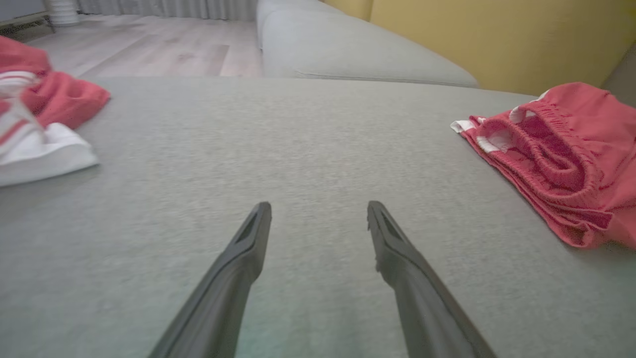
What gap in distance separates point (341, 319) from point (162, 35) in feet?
9.151

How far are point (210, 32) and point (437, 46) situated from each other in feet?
7.581

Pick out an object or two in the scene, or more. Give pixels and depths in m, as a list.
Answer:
- yellow wall [497,40]: 0.647 m

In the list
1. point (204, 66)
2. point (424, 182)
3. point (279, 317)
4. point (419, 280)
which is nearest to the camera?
point (419, 280)

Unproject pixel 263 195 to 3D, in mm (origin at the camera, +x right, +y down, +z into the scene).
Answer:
(-37, 3, 162)

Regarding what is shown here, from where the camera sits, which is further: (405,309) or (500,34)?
(500,34)

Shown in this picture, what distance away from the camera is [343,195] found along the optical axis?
0.557 feet

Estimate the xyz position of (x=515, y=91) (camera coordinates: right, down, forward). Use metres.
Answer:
(0.523, -0.264, 0.629)

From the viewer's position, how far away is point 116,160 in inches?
6.80

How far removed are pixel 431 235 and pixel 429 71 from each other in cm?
60.0

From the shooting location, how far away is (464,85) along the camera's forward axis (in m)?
0.633

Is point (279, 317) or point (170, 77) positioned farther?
point (170, 77)

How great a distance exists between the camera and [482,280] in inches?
5.45

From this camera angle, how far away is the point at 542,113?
197mm

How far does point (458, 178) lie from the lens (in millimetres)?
197

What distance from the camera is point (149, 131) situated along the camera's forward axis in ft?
0.671

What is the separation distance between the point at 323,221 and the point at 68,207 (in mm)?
155

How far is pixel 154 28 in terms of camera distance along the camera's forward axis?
2.235 meters
